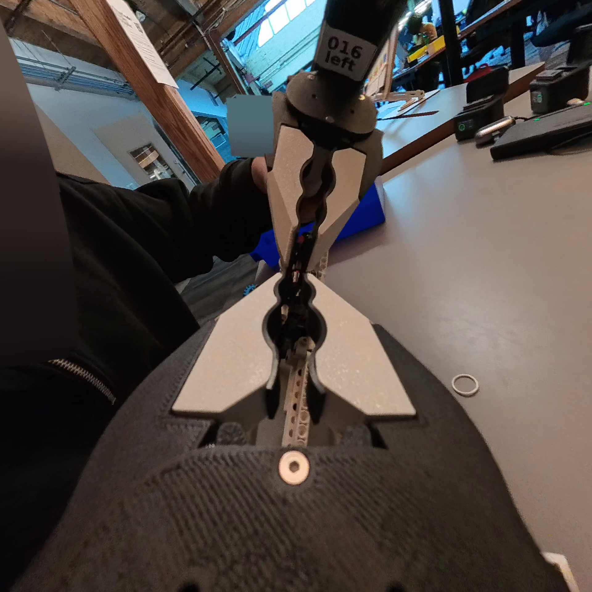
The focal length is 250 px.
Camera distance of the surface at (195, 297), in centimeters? 329.9 centimeters, roughly.
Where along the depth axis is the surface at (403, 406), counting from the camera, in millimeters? Depth: 65 millimeters.
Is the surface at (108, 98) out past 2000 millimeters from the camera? Yes
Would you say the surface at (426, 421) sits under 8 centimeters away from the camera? Yes
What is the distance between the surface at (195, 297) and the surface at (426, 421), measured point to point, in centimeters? I get 351.4 centimeters.
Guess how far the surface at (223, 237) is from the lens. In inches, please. Maybe 15.9 inches.
